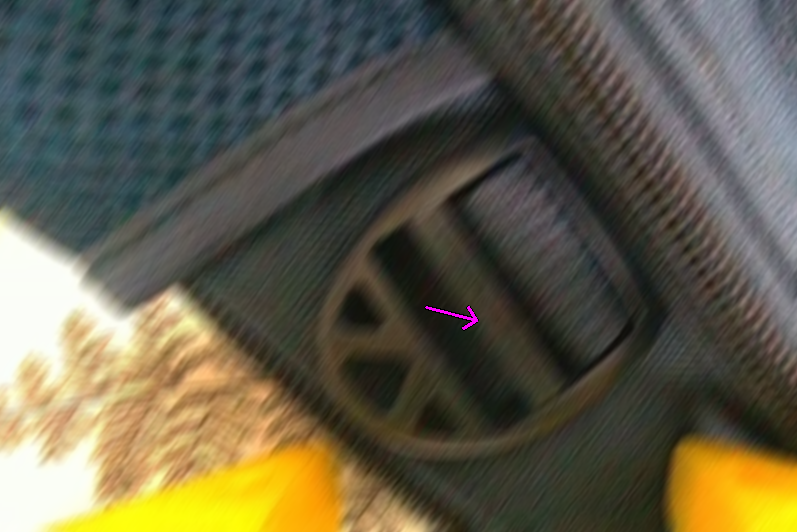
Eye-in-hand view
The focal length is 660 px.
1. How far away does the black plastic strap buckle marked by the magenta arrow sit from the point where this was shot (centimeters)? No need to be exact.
approximately 8 cm
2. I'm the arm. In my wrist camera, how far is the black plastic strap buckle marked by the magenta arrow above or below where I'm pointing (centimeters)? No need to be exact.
3 cm up
